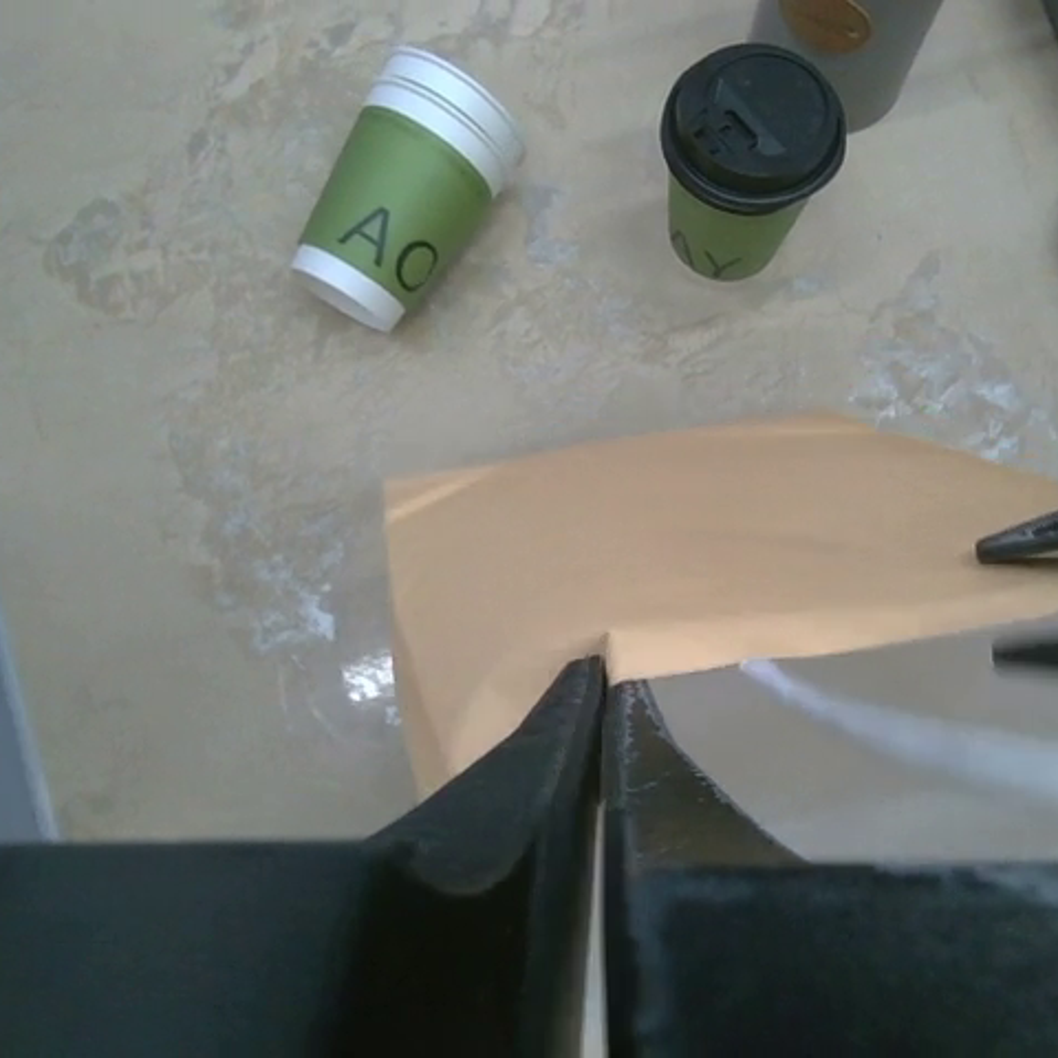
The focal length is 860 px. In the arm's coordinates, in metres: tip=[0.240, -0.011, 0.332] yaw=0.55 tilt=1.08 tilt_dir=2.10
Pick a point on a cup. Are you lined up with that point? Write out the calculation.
Cup: at (433, 148)
Where the gripper would land if lowered vertically: (603, 725)
Offset right in the picture ≈ -0.091 m
Offset up in the picture ≈ 0.289 m
Picture right, in the arm's axes = (cos(yaw), sin(yaw)) = (cos(0.55), sin(0.55)) = (0.853, 0.523)
Picture up, in the arm's axes = (-sin(yaw), cos(yaw)) = (-0.523, 0.853)
Move = offset right · picture right + offset up · picture up = -0.091 · (0.853, 0.523) + 0.289 · (-0.523, 0.853) = (-0.229, 0.199) m
New position = tip + move = (0.240, -0.011) + (-0.229, 0.199) = (0.011, 0.188) m
Length of the move = √((-0.229)² + 0.199²) = 0.303 m
Lined up (within 0.02 m)? 0.303 ≥ 0.02, so no
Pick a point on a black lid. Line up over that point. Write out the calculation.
Black lid: at (752, 122)
Where the gripper would land if lowered vertically: (603, 725)
Offset right in the picture ≈ 0.069 m
Offset up in the picture ≈ 0.279 m
Picture right, in the arm's axes = (cos(yaw), sin(yaw)) = (cos(0.55), sin(0.55)) = (0.853, 0.523)
Picture up, in the arm's axes = (-sin(yaw), cos(yaw)) = (-0.523, 0.853)
Move = offset right · picture right + offset up · picture up = 0.069 · (0.853, 0.523) + 0.279 · (-0.523, 0.853) = (-0.087, 0.274) m
New position = tip + move = (0.240, -0.011) + (-0.087, 0.274) = (0.153, 0.263) m
Length of the move = √((-0.087)² + 0.274²) = 0.287 m
Lined up before the move (within 0.02 m)? 0.287 ≥ 0.02, so no
